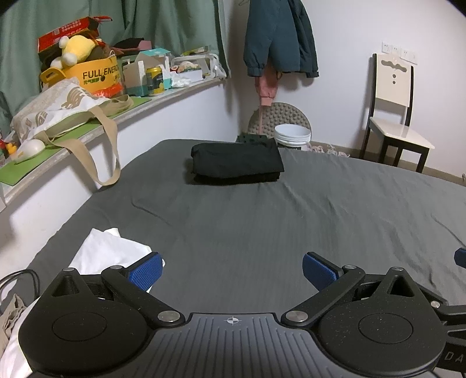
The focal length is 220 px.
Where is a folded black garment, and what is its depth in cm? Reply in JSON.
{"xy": [236, 163], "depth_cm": 50.1}
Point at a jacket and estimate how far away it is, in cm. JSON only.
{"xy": [279, 37], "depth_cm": 92.3}
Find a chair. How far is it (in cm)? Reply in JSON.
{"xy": [399, 130], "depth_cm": 108.7}
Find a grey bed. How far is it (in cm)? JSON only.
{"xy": [261, 220], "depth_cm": 42.2}
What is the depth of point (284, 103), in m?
1.531
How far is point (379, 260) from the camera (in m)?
0.320
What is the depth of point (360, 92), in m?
1.281
